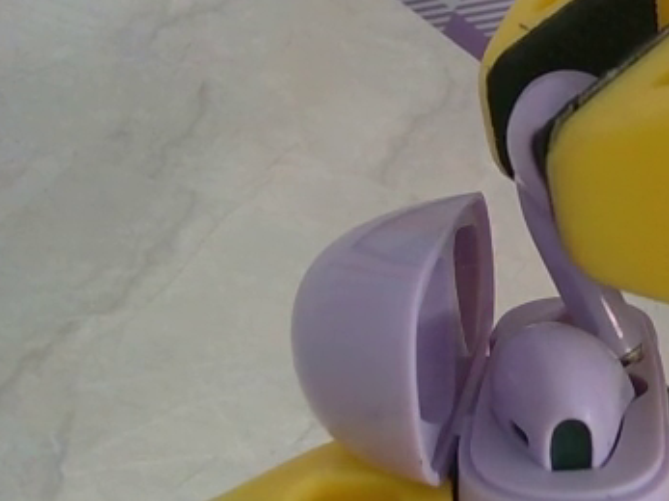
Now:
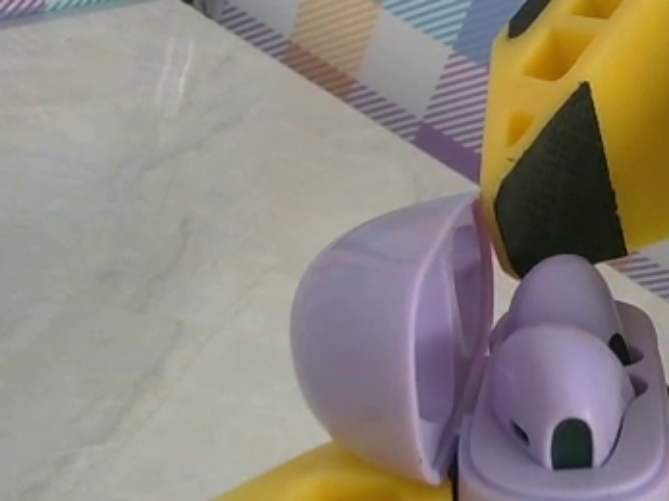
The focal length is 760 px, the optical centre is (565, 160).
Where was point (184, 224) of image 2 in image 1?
[202, 89]
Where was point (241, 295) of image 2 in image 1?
[262, 172]
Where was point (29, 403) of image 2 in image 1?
[31, 263]
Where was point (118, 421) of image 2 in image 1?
[127, 291]
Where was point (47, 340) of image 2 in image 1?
[51, 197]
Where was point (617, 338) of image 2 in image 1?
on the gripper
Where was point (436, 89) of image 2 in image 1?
out of view
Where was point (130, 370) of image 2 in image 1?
[140, 239]
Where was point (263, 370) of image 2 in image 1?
[283, 254]
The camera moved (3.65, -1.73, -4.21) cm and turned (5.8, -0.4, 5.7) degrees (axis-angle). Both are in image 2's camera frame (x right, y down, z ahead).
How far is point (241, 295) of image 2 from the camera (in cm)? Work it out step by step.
In image 1: (262, 172)
Lens distortion: small
Corrected for the turn = (262, 172) rotated by (-5.8, 0.4, -5.7) degrees = (272, 279)
Parallax in x = 272 − 241 = 31 px
Pixels from centre = 272 − 565 = -293 px
Depth = (focal length × move right − pixels from centre × move ahead) / parallax = (760 × 3.65 − (-293) × (-4.21)) / 31 = (2774 − 1233.53) / 31 = 1540.47 / 31 = 49.7 cm
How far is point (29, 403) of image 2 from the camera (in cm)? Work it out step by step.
In image 1: (31, 263)
Lens distortion: too large to triangulate
Depth by eye ≈ 37.5 cm
